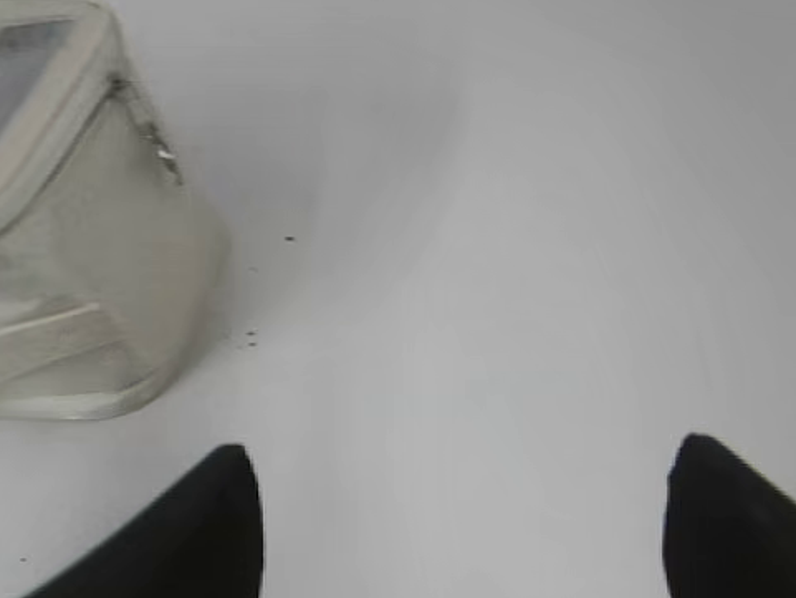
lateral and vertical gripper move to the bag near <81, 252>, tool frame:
0.153 m left, 0.034 m down
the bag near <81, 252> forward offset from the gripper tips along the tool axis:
0.223 m
